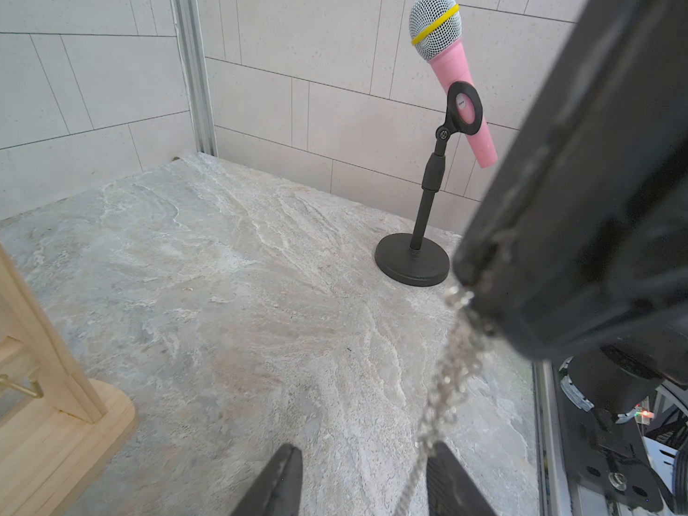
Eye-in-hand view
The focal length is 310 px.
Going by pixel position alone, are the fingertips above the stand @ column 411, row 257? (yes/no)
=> no
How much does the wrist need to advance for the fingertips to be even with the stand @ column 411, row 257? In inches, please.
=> 14.0 in
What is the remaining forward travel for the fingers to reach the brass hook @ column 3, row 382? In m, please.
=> 0.069 m
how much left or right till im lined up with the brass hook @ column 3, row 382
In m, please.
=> left: 0.205 m
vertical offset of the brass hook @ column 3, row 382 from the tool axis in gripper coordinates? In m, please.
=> down: 0.042 m
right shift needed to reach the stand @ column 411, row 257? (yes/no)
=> yes
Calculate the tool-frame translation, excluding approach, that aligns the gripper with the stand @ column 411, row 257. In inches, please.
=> right: 2.6 in; down: 3.9 in
